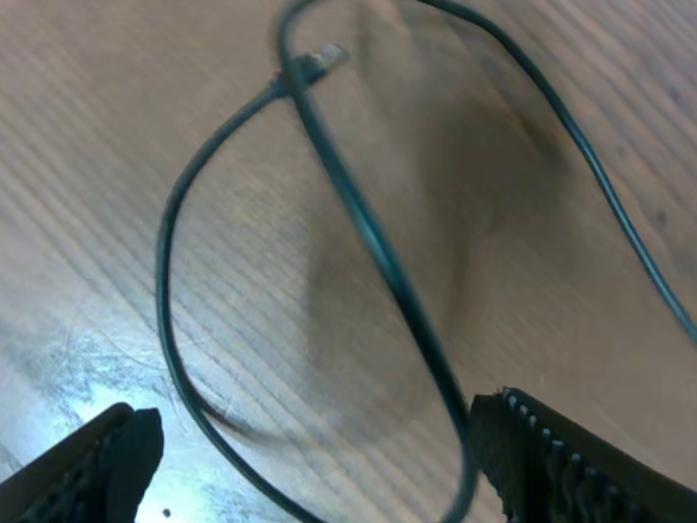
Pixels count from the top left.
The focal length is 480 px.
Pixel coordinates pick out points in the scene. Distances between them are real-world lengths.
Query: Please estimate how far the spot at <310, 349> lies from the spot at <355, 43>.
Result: 14 cm
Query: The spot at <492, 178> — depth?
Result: 23 cm
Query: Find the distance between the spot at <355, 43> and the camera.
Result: 23 cm
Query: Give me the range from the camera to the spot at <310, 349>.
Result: 21 cm
